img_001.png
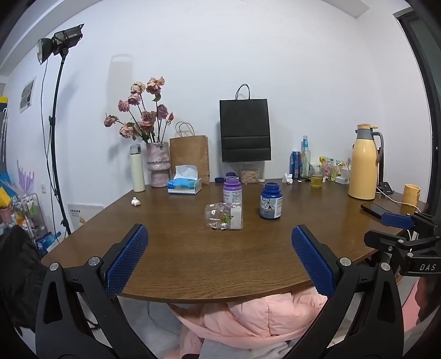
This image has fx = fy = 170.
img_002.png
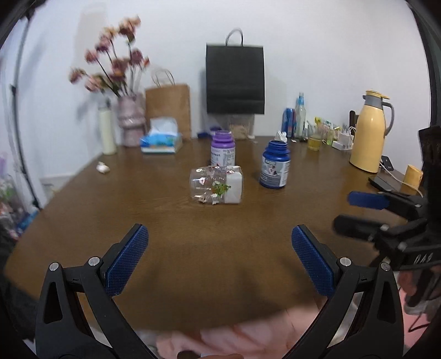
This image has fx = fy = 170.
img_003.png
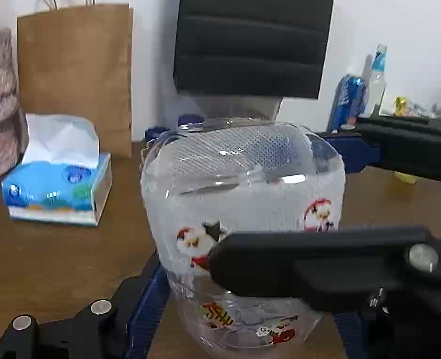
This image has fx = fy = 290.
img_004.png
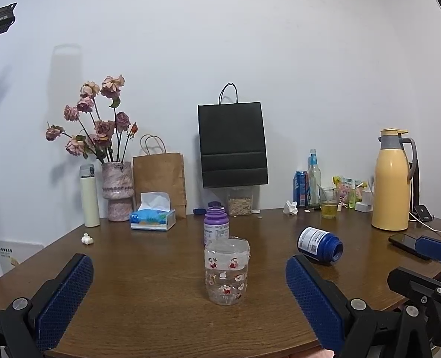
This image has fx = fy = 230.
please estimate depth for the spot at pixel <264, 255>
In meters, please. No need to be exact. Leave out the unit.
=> 0.49
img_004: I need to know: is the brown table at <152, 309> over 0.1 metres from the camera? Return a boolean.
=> true
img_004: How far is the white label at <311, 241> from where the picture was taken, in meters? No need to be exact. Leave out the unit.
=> 0.43
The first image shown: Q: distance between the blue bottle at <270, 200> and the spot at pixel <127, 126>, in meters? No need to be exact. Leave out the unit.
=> 0.70
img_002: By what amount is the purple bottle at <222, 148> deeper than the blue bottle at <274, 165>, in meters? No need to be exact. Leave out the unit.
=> 0.07
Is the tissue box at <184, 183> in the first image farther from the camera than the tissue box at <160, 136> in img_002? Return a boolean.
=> true
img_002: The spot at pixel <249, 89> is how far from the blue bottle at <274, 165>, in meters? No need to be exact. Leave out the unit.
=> 0.45
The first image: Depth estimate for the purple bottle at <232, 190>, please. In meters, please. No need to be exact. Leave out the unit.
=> 0.53
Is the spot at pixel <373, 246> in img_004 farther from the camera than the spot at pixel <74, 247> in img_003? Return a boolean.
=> true
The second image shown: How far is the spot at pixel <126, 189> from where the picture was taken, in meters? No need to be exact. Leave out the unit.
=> 0.34
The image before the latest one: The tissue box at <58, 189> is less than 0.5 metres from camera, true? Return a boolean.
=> true
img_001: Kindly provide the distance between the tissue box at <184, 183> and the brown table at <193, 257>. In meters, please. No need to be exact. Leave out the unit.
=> 0.45
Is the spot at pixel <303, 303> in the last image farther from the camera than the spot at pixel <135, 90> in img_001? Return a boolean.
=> false
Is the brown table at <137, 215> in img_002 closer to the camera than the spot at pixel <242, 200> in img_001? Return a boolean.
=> true
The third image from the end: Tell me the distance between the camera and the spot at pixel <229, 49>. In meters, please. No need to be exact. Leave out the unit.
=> 0.56
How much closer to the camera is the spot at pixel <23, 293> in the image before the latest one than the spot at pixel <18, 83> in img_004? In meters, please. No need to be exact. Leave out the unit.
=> 0.55
